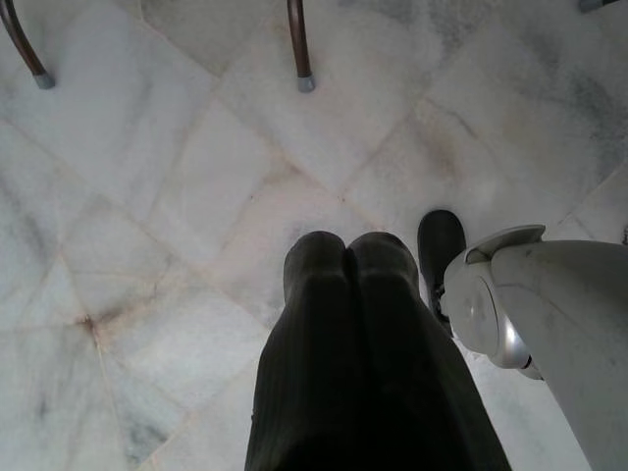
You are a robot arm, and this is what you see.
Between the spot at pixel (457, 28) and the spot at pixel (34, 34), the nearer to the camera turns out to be the spot at pixel (457, 28).
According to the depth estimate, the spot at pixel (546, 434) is 63.0 centimetres from the camera.
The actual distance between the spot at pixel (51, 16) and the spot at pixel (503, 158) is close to 77.9 centimetres.
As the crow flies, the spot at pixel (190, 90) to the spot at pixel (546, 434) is 79.1 centimetres.
